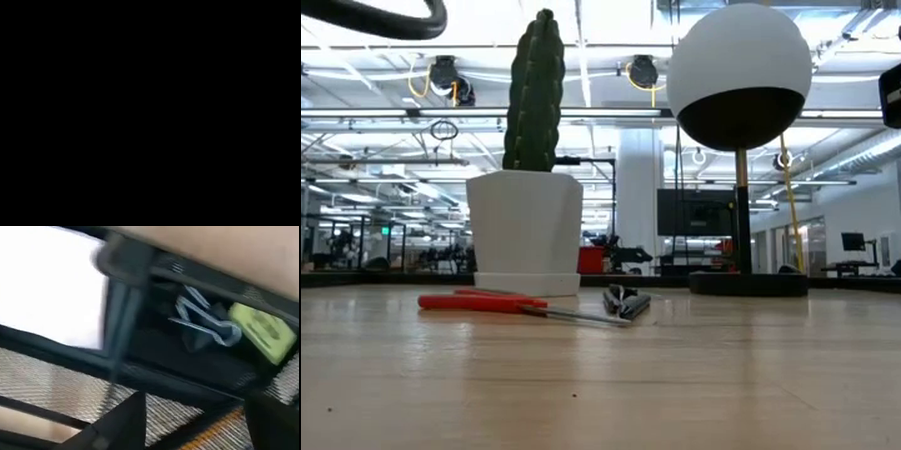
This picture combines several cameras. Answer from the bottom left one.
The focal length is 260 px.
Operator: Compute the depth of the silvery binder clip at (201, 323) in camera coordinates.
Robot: 14.3 cm
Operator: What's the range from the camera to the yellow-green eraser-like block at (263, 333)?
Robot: 13.4 cm
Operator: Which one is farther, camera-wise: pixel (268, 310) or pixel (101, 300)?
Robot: pixel (101, 300)
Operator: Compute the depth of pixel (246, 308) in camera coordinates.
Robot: 13.2 cm
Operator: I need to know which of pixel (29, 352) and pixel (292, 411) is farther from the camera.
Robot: pixel (29, 352)
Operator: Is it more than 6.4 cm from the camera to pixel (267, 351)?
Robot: yep
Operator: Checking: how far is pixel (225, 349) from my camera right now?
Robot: 15.3 cm
